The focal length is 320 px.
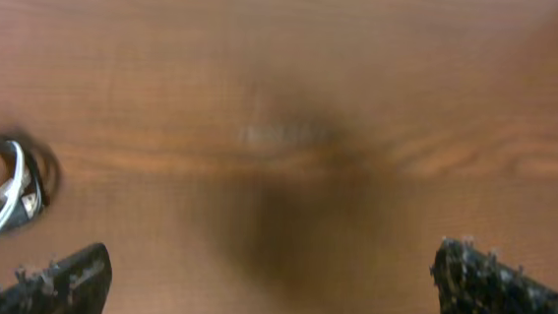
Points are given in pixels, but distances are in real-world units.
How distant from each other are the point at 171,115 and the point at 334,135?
155 millimetres

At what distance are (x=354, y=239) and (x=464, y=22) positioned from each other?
331 mm

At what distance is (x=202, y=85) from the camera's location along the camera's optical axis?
31.9 cm

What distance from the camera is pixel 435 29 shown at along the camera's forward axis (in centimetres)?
40.0

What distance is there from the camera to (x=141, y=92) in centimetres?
30.7

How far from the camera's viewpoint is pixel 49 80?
0.301 meters

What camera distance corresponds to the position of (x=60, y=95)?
294mm

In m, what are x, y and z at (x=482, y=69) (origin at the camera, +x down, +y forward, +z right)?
(-0.101, 0.376, 0.235)

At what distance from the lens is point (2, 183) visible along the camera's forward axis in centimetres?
25.0

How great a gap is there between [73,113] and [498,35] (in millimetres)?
492

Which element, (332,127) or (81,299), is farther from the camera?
(332,127)

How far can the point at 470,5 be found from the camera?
1.413 ft

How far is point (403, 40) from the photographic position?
383 millimetres

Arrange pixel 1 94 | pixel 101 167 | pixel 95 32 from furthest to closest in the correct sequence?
pixel 95 32, pixel 1 94, pixel 101 167

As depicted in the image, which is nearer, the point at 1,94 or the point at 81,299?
the point at 81,299

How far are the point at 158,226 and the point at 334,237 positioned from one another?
141 millimetres

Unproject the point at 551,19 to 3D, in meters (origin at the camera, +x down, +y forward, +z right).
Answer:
(-0.183, 0.435, 0.361)

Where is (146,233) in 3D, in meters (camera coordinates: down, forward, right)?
(0.060, 0.245, -0.104)

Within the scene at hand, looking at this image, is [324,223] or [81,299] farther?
[324,223]

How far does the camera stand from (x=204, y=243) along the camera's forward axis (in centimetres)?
24.7

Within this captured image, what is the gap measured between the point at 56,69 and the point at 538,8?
0.599 meters

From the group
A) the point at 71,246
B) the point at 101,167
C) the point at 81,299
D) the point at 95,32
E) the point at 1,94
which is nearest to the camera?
the point at 81,299

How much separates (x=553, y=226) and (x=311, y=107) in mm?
241
